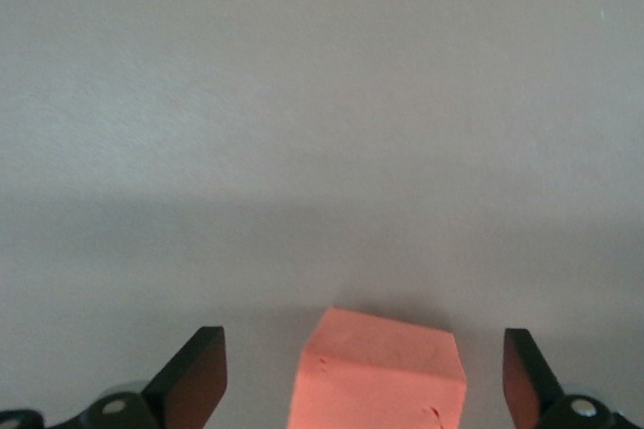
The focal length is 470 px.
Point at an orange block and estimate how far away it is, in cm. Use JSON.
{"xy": [376, 388], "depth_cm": 16.4}
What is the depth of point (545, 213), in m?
0.23
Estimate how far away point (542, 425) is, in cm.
9.9
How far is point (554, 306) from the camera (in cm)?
22.6
